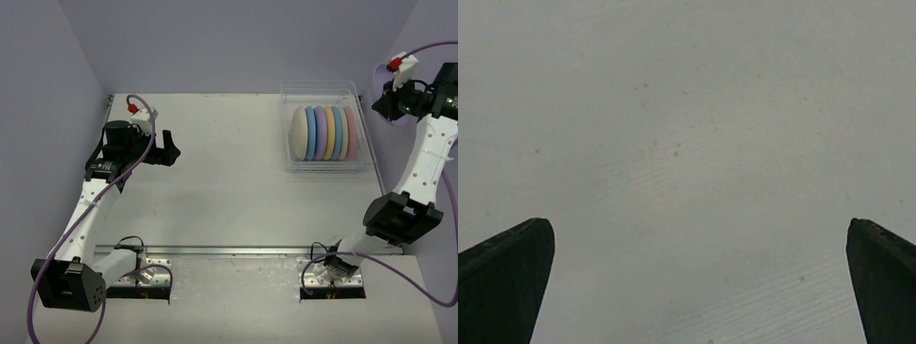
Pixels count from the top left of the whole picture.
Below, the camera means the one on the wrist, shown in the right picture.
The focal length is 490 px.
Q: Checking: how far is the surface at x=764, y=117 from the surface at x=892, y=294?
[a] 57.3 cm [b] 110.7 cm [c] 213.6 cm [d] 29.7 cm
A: [d] 29.7 cm
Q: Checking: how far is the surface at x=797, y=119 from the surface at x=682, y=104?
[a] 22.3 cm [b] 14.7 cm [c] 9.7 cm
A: [c] 9.7 cm
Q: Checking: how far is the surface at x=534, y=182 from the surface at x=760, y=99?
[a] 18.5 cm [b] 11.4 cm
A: [a] 18.5 cm
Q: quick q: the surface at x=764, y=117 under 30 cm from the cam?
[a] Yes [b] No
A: [b] No
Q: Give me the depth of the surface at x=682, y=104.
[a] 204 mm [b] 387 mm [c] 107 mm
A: [b] 387 mm
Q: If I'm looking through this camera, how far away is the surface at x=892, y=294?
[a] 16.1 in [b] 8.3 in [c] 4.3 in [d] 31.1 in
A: [c] 4.3 in
